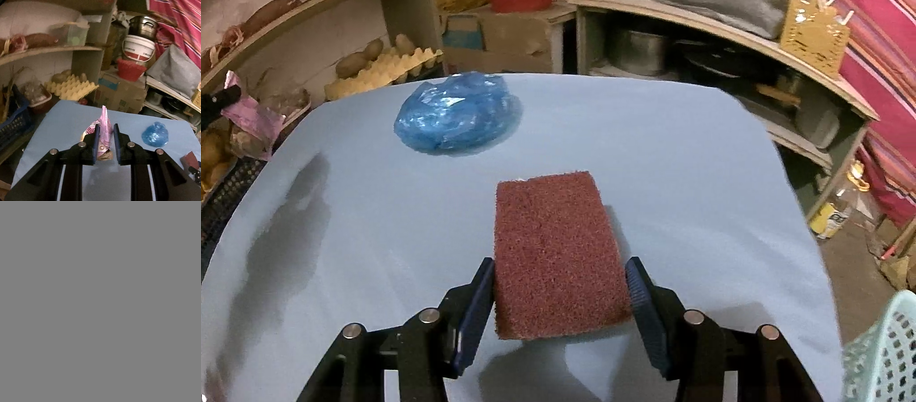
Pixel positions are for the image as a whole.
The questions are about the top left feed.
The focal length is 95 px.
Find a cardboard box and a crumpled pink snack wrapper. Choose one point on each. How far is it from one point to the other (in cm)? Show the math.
Cardboard box: at (118, 94), depth ≈ 66.8 cm
Crumpled pink snack wrapper: at (105, 137), depth ≈ 10.9 cm
Difference in the image plane ≈ 12.7 cm
Depth difference = 66.8 − 10.9 = 55.9 cm
Distance = √(difference in the image plane² + depth difference²) = √(12.7² + 55.9²) = 57.3 cm
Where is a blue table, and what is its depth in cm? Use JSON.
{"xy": [62, 124], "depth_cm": 28.0}
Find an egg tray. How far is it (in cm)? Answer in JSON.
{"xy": [71, 88], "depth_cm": 56.5}
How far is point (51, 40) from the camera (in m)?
0.271
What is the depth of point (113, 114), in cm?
36.0
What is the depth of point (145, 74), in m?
0.865
